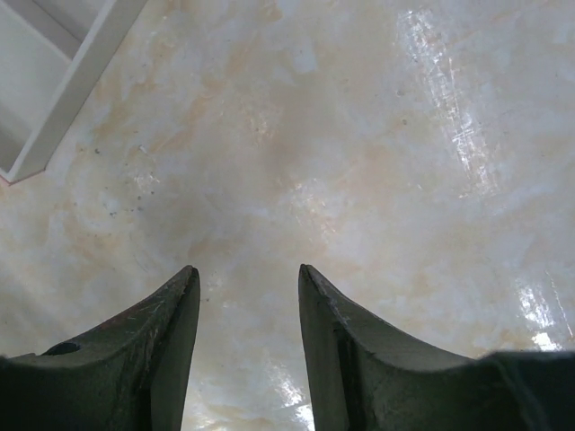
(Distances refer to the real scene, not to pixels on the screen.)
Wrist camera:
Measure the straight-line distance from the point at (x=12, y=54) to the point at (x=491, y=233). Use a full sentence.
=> Going straight from the point at (x=12, y=54) to the point at (x=491, y=233) covers 11.3 in.
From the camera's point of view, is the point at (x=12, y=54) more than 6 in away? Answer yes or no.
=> Yes.
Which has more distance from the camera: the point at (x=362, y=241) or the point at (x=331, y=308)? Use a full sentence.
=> In this photo, of the point at (x=331, y=308) and the point at (x=362, y=241), the more distant one is the point at (x=362, y=241).
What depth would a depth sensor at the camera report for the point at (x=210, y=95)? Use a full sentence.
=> In this image, the depth of the point at (x=210, y=95) is roughly 8.1 in.
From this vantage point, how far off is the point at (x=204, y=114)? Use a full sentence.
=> The z-distance from the camera to the point at (x=204, y=114) is 8.3 in.
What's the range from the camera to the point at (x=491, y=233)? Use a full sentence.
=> Along the camera's viewing axis, the point at (x=491, y=233) is 8.6 in out.
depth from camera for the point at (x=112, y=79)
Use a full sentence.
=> The distance from the camera to the point at (x=112, y=79) is 8.2 in.
